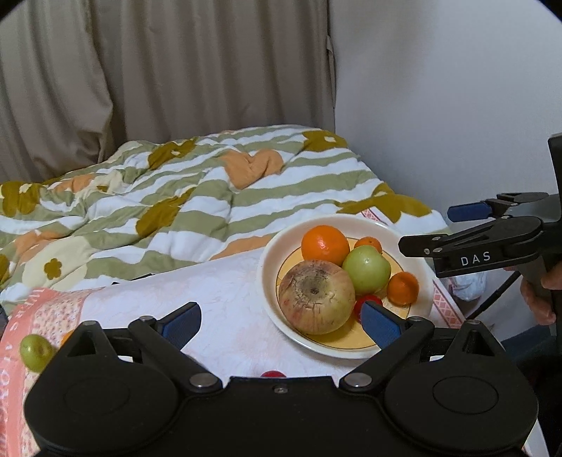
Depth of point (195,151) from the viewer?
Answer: 38.9 in
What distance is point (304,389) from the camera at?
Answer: 2.3 in
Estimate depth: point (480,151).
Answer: 20.9 in
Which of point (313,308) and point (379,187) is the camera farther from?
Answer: point (379,187)
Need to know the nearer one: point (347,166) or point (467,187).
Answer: point (467,187)
